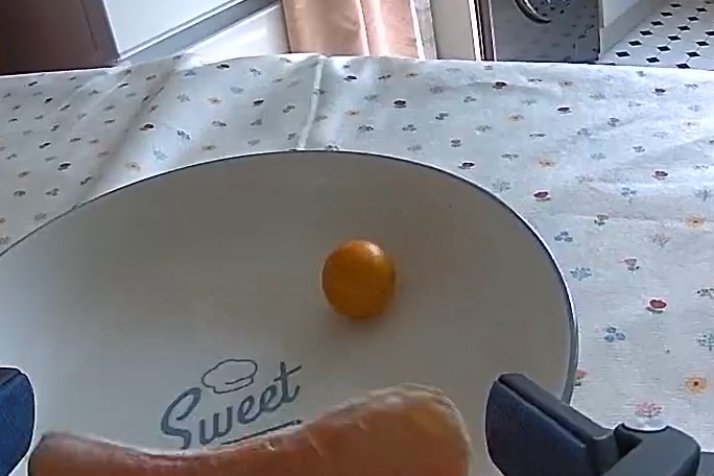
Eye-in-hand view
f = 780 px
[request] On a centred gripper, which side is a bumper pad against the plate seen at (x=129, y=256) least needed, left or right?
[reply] Right
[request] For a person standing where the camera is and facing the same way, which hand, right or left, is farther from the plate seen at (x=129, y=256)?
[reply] Right
